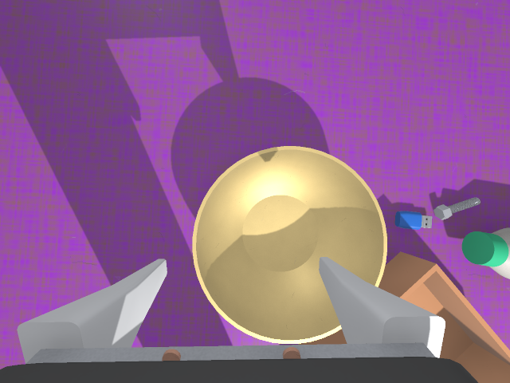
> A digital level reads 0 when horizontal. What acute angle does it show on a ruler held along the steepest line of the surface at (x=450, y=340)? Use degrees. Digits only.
0
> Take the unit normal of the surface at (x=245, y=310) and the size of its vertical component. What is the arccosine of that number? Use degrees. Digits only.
70
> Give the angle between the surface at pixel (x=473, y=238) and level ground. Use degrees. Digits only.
90
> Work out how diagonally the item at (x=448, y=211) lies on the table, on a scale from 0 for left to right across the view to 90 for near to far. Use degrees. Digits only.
18
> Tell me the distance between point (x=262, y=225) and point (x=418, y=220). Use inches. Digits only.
6.0
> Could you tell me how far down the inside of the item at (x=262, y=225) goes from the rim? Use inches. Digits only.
2.1
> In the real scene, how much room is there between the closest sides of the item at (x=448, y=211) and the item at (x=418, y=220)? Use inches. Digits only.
0.3
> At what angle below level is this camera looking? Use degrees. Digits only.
87
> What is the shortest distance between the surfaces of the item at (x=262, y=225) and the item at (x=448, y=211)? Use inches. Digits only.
3.6
